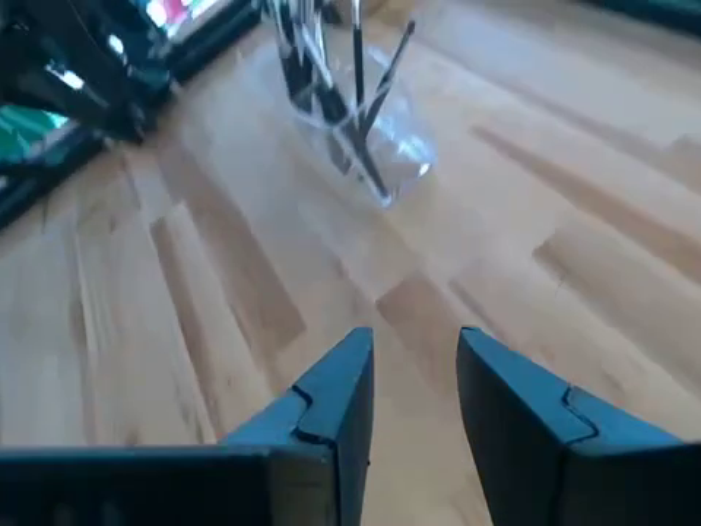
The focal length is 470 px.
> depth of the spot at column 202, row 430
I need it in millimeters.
I'd estimate 314 mm.
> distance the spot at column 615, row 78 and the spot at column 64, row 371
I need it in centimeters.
I'd say 48.8 cm.
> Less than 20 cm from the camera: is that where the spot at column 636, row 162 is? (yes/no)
No
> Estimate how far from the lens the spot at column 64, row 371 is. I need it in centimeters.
It's about 41.4 cm away.
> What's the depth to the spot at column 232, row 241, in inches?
15.9 in, roughly.
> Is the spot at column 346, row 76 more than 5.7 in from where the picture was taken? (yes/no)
Yes
